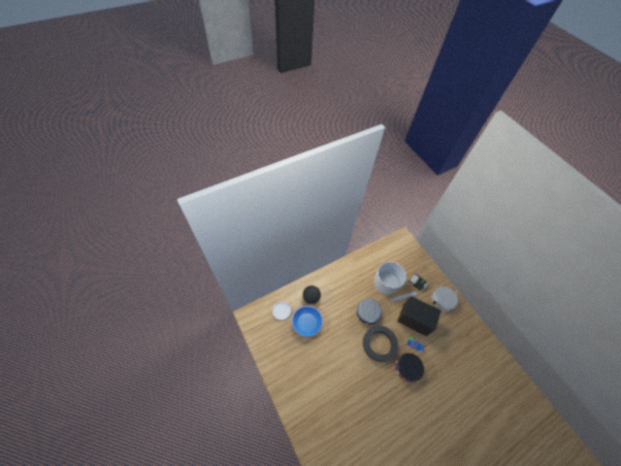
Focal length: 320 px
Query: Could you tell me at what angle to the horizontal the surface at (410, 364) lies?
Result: 0 deg
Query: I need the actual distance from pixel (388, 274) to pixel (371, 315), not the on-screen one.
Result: 0.191 m
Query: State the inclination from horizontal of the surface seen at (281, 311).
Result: 0 deg
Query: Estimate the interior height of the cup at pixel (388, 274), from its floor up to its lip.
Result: 0.075 m
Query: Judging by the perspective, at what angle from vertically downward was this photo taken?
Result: 32 deg
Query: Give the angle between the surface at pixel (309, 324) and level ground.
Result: 1 deg
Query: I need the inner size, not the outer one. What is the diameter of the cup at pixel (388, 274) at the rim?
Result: 0.097 m
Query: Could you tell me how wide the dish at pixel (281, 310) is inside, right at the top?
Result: 0.060 m
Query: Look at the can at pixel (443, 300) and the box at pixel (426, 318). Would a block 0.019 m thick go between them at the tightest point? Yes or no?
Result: yes
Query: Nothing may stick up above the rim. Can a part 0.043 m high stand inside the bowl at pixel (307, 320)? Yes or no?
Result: no
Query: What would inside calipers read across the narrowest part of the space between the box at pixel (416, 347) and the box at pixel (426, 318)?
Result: 0.030 m
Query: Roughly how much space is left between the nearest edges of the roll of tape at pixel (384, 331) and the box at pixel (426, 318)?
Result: 0.047 m
